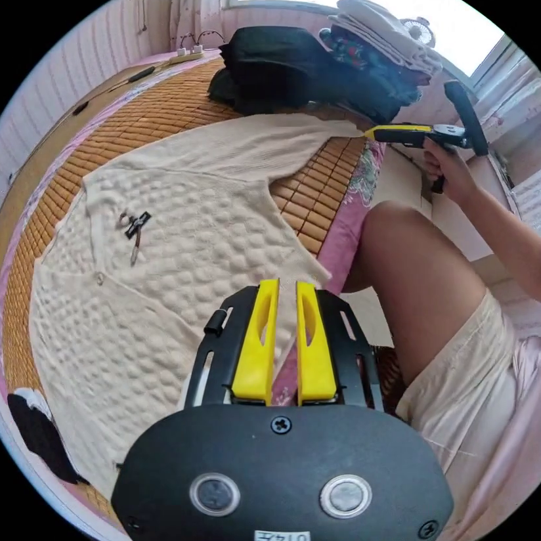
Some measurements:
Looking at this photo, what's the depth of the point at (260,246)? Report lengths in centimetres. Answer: Roughly 27.4 cm.
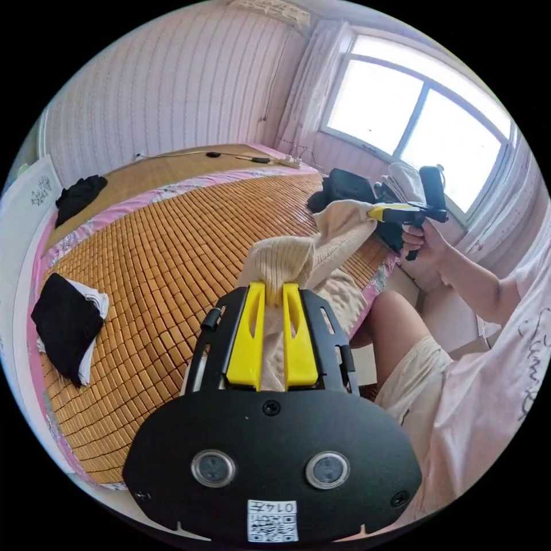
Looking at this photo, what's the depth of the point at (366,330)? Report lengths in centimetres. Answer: Roughly 54.8 cm.
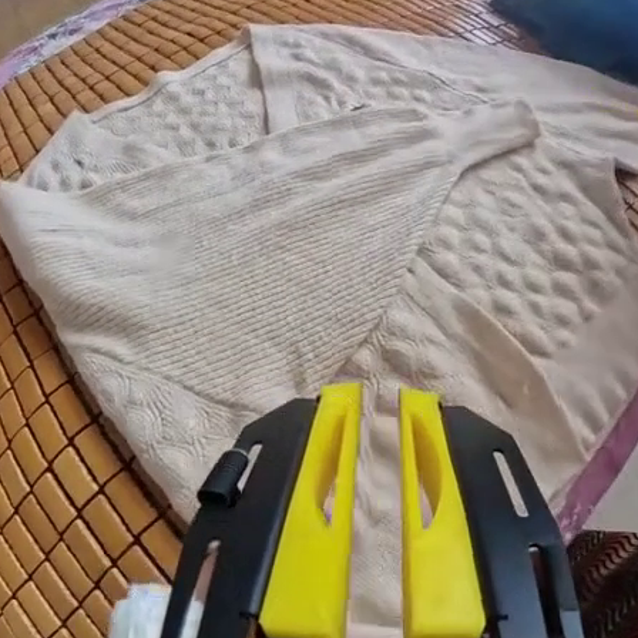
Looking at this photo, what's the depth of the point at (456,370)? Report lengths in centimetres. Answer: Roughly 25.8 cm.
